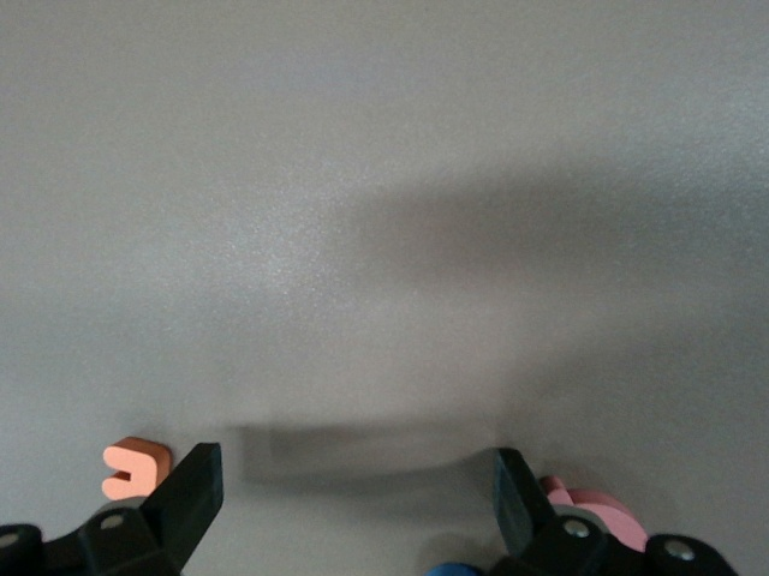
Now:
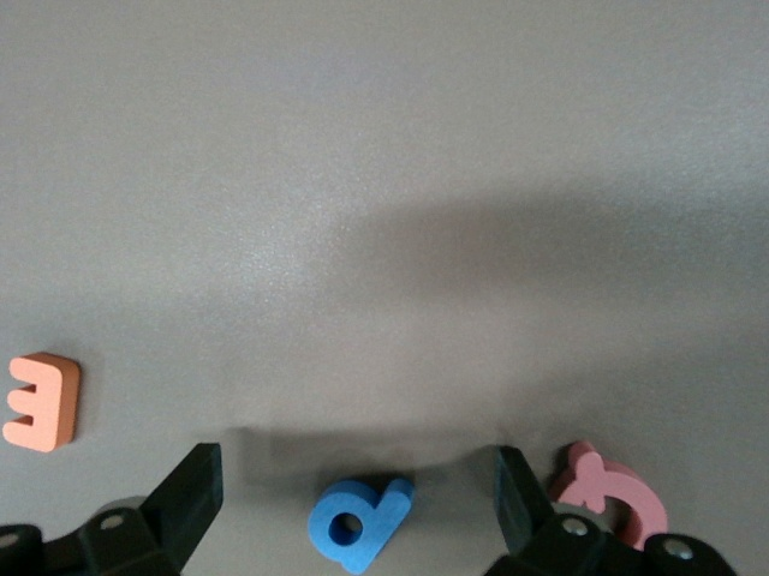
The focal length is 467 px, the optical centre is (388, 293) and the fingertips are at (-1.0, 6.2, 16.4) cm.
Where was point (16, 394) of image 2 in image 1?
[110, 482]
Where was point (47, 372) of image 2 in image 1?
[140, 460]
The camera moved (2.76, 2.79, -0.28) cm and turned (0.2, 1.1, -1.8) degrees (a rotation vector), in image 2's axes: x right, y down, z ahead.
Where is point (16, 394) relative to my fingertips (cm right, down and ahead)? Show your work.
Same point in image 1: (110, 482)
Lens distortion: small
With the camera's turn undone = (110, 482) rotated by (-0.2, -1.1, 1.8) degrees = (91, 477)
Disparity in y = 477 - 394 = 83 px
Pixels from centre = 477 - 293 = 184 px
Depth = (focal length * move down - pixels from centre * move ahead) / disparity = (467 * 2.79 - 184 * (-0.28)) / 83 = (1302.93 - (-51.52)) / 83 = 1354.45 / 83 = 16.3 cm
Right of the camera = (x - centre x) * depth / focal length = (16 - 388) * 16.3 / 467 = -13.0 cm
Down from the camera = (y - centre y) * depth / focal length = (394 - 293) * 16.3 / 467 = 3.5 cm
From the fingertips = (right, down, depth) - fingertips = (-13.0, 3.5, 16.3) - (-1.0, 6.2, 16.4) = (-12.0, -2.7, -0.1) cm
If I closed now, would that point be between the fingertips? no
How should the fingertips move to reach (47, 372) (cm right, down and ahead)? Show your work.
Same point in image 1: (140, 460)
Lens distortion: small
With the camera's turn undone = (140, 460) rotated by (-0.2, -1.1, 1.8) degrees = (123, 456)
Disparity in y = 456 - 372 = 84 px
Pixels from centre = 456 - 293 = 163 px
Depth = (focal length * move down - pixels from centre * move ahead) / disparity = (467 * 2.79 - 163 * (-0.28)) / 84 = (1302.93 - (-45.64)) / 84 = 1348.57 / 84 = 16.1 cm
Right of the camera ≈ -11.9 cm
Down from the camera ≈ 2.8 cm
From the fingertips = (right, down, depth) - fingertips = (-11.9, 2.8, 16.1) - (-1.0, 6.2, 16.4) = (-10.9, -3.4, -0.3) cm
If I closed now, would that point be between the fingertips? no
